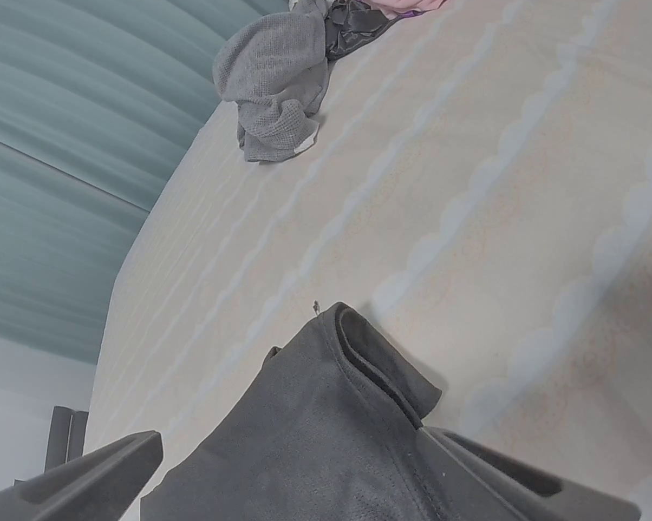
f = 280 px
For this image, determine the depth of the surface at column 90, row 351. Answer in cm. 178.4cm
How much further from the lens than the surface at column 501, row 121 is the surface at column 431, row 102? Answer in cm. 4.7cm
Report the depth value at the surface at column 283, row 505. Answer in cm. 11.9cm
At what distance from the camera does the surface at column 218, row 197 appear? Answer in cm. 44.3cm
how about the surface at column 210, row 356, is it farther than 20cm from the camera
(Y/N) Y
